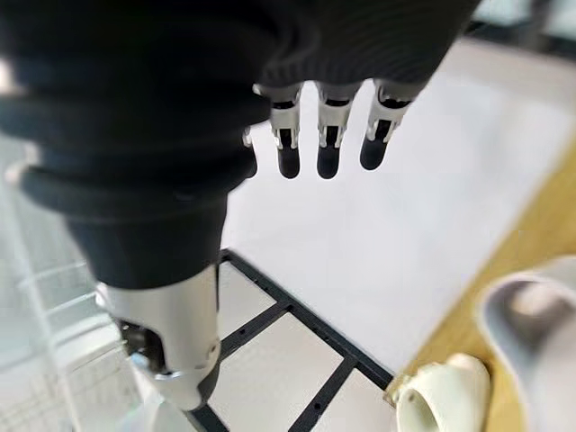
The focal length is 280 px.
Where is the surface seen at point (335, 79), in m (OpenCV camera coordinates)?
(0.017, -0.042, 0.079)

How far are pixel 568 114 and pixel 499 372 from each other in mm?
304

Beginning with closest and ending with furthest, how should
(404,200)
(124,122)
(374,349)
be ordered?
1. (124,122)
2. (404,200)
3. (374,349)

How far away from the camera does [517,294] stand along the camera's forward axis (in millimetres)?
278

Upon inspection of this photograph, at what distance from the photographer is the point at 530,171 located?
33.9 centimetres

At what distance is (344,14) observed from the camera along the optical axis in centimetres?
6.0

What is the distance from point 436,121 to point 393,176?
0.092 metres

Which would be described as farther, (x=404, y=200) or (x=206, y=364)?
(x=404, y=200)

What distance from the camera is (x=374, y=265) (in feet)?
1.625

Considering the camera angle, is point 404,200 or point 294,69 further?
point 404,200

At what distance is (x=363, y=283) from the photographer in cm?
51.7

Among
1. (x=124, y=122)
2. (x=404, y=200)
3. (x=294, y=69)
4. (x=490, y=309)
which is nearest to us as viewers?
(x=124, y=122)

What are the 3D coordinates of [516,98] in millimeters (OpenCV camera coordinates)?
(284, -155, 333)

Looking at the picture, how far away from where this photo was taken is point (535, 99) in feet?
1.056

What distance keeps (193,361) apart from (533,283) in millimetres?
333

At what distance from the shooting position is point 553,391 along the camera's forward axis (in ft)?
0.641

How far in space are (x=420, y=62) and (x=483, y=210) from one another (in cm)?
38.4

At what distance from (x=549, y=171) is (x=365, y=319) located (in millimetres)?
345

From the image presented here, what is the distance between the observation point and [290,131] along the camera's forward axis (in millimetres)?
193

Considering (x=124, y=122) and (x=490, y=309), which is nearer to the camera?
(x=124, y=122)

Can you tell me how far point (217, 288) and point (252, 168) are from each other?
0.034 m

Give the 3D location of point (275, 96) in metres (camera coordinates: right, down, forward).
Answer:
(0.000, -0.075, 0.160)

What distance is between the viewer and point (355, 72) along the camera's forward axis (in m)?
0.076
